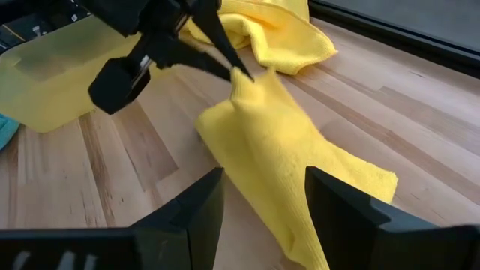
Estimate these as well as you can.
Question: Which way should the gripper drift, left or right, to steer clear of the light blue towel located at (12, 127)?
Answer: right

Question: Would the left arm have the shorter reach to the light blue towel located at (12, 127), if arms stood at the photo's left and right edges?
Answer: yes

